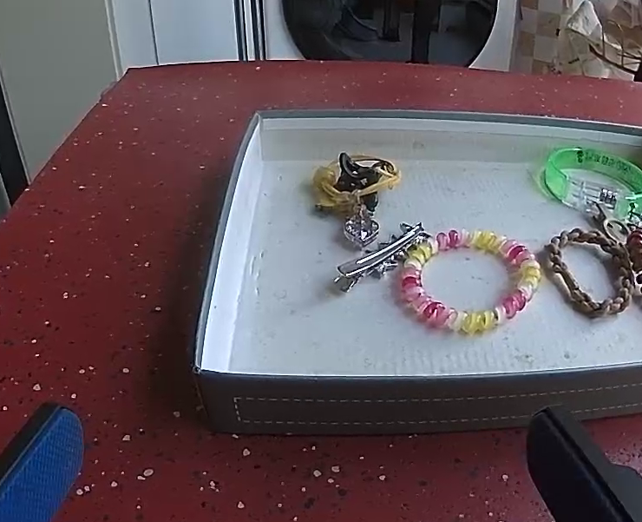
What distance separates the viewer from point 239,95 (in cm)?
44.7

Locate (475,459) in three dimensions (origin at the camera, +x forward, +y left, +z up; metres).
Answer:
(0.183, -0.057, -0.073)

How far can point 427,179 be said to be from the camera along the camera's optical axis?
0.33 metres

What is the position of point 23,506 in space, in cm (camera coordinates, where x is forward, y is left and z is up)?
(7.9, 5.3, -4.5)

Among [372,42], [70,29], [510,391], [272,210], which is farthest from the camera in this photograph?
[372,42]

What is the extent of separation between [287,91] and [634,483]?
1.405ft

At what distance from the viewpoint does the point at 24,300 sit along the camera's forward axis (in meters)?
0.25

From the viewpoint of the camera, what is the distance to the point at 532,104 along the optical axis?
43.8cm

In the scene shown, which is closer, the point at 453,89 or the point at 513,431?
the point at 513,431

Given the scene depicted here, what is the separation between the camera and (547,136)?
13.22 inches

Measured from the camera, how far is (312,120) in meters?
0.33

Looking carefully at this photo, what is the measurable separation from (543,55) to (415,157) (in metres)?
1.13

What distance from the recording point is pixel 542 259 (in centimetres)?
26.4

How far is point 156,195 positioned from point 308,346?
0.16m

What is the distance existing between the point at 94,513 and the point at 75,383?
0.215ft

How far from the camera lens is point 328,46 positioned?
46.45 inches

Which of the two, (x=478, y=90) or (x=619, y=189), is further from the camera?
(x=478, y=90)

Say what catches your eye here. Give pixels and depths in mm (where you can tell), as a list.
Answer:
- silver hair clip (376, 258): 255 mm
- charm (355, 180): 297 mm
- pink-and-yellow beaded bracelet (469, 281)
- grey tray (489, 407): 179 mm
- green bangle (598, 175)
- brown braided bracelet (589, 271)
